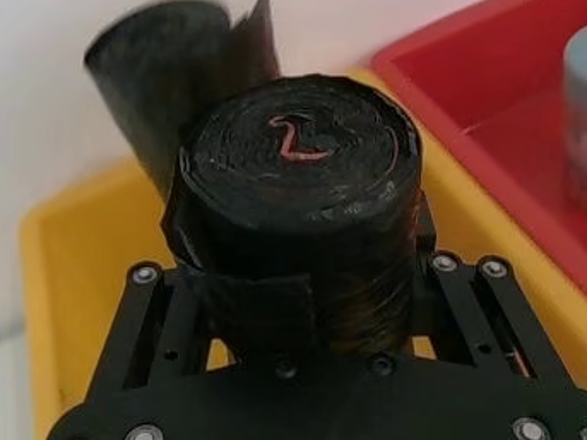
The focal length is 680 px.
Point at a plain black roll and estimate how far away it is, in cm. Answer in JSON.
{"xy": [290, 223], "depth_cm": 10.1}
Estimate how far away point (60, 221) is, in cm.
29.3
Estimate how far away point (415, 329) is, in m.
0.145
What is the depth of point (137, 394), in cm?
11.0
